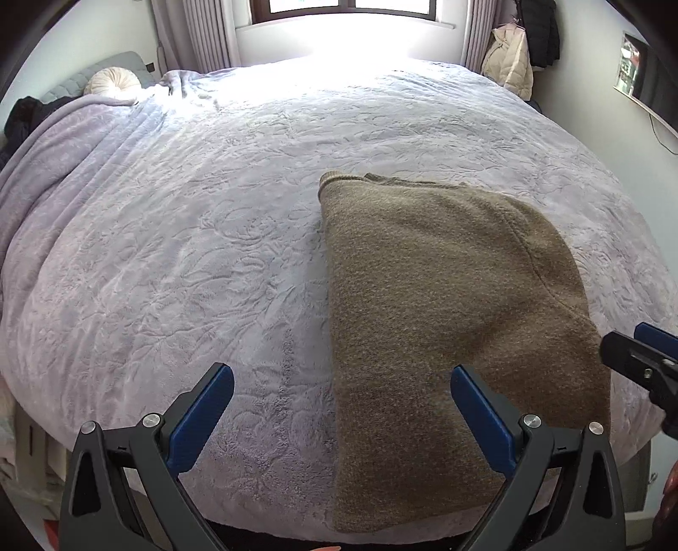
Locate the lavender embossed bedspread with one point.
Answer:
(190, 254)

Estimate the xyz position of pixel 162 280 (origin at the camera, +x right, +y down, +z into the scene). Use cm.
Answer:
(-19.2, -0.9, 23.2)

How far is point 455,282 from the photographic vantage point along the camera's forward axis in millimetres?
150

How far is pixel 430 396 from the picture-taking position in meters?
0.117

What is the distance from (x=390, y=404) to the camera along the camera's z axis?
0.375ft

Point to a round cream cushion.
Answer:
(112,83)

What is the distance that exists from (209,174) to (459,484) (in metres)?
0.466

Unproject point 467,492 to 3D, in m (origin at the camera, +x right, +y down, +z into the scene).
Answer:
(0.063, 0.102, 0.090)

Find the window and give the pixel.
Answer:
(348, 6)

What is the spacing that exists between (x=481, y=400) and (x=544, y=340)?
9.0 centimetres

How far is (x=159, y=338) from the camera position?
0.192 metres

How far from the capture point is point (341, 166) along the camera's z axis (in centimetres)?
33.7

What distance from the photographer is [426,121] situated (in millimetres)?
406

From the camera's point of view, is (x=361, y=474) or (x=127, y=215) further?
(x=127, y=215)

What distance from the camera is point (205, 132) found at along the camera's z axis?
0.474 meters

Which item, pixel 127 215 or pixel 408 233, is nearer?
pixel 408 233

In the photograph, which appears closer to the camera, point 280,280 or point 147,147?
point 280,280

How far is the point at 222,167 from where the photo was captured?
35.9 centimetres

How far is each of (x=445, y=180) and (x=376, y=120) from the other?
8.83 inches

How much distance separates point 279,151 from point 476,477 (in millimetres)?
452
